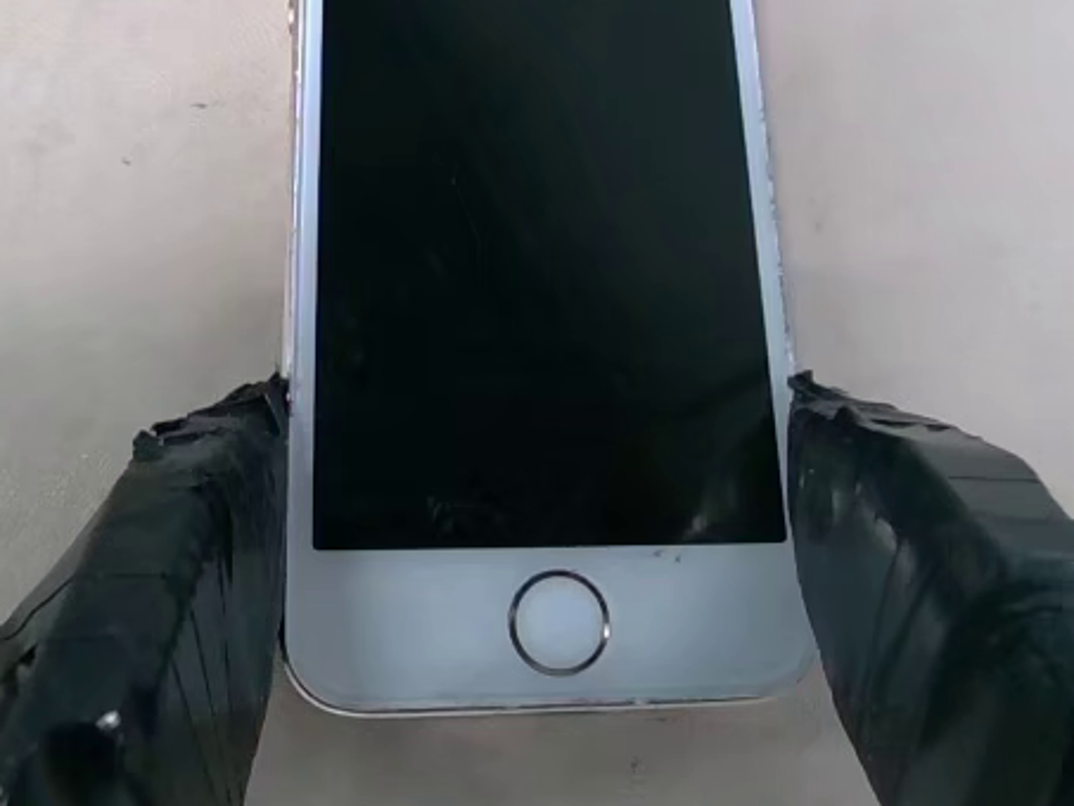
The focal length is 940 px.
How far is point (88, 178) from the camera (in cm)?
11.2
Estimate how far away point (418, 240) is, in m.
0.105
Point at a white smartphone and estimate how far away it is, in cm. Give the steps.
Position in the image: (537, 344)
Endpoints: (295, 250), (776, 250)
Apparent size = 776 − 295 = 481 px
True size ≈ 5.5 cm
Distance = focal length × true size ÷ apparent size = 940 × 5.5 ÷ 481 = 10.7 cm
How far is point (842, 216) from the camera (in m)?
0.115
